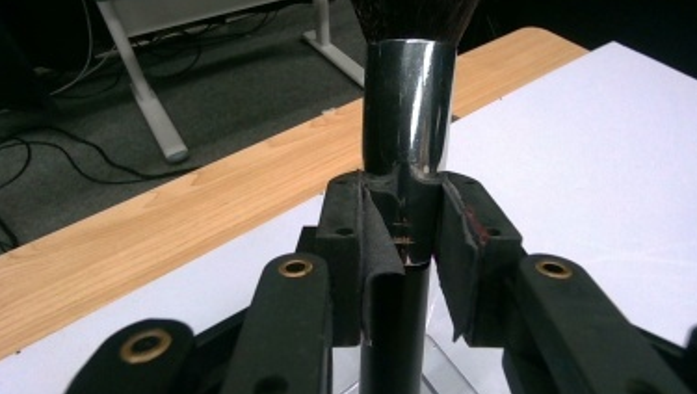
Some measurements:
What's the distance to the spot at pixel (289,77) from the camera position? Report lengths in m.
1.602 m
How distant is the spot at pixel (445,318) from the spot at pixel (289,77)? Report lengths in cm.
149.9 cm
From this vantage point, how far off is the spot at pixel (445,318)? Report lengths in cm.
23.9 cm
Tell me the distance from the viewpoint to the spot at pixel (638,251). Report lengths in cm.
26.7 cm
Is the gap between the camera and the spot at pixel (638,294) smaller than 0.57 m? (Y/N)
Y
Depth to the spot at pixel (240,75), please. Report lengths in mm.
1616 mm
